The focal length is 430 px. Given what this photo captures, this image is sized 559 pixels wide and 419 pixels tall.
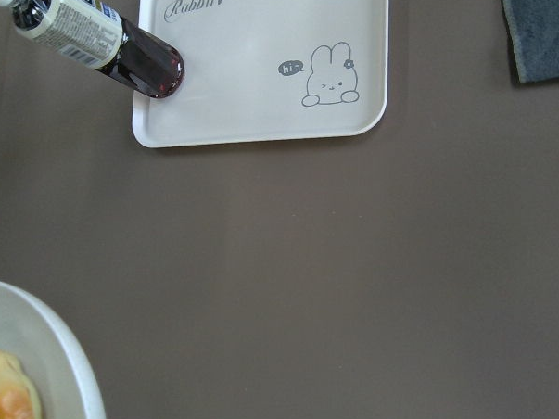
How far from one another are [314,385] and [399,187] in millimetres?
206

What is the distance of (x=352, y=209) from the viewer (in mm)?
414

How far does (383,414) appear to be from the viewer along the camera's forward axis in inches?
15.22

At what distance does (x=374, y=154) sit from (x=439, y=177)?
0.064 metres

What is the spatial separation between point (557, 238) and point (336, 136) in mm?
207

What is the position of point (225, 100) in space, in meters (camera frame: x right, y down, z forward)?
(-0.060, -0.123, 0.483)

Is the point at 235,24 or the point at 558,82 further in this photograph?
the point at 235,24

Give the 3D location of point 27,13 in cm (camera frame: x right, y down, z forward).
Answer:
(-21.0, -16.4, 35.7)

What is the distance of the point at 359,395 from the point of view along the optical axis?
1.303 feet

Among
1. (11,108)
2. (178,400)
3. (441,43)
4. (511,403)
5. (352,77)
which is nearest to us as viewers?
(511,403)

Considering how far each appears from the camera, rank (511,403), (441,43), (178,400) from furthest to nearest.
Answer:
(178,400) → (441,43) → (511,403)

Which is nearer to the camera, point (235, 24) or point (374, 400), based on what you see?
point (374, 400)

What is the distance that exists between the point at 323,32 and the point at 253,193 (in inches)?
7.13

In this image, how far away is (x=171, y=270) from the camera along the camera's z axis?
49.7cm

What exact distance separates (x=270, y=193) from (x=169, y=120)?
164 mm

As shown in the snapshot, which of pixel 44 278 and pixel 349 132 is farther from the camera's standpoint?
pixel 44 278

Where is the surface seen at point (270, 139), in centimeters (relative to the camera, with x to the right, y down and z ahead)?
(-1.0, -7.3, 44.6)

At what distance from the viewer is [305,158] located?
0.438 metres

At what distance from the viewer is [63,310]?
0.564 m

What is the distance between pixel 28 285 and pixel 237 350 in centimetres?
33.8

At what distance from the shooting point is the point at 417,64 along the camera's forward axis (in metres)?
0.398

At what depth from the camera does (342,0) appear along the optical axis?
0.433 metres

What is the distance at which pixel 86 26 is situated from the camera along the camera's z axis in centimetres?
38.3
